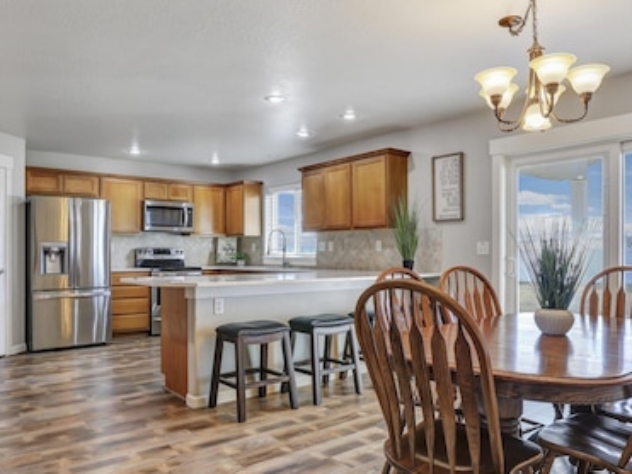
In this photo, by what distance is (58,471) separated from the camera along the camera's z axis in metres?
2.43

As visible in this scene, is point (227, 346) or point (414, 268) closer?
point (227, 346)

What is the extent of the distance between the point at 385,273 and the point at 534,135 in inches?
89.4

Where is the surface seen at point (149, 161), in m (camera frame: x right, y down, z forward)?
(-2.25, -1.00, 7.11)

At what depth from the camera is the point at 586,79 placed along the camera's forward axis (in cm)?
237

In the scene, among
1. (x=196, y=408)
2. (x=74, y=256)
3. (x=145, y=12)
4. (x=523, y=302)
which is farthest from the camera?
(x=74, y=256)

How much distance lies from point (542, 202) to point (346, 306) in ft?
5.95

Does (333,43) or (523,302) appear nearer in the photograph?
(333,43)

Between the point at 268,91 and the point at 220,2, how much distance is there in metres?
1.44

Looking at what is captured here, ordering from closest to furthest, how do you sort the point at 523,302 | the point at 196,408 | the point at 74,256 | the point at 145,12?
the point at 145,12 < the point at 196,408 < the point at 523,302 < the point at 74,256

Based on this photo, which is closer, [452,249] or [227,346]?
[227,346]

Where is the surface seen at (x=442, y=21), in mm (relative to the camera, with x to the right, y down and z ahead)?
(670, -1139, 2929)

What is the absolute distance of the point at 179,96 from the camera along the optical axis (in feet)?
13.9

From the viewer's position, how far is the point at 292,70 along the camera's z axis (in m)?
3.69

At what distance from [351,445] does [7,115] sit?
163 inches

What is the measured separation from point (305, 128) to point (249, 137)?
71 centimetres

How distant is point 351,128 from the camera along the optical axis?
537 centimetres

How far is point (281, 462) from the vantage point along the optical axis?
8.42ft

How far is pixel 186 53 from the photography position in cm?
337

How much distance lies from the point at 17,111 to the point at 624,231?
4968mm

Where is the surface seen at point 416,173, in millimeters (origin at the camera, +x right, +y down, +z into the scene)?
(981, -610, 5241)

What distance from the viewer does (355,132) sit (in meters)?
5.52

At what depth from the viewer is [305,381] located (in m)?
4.12
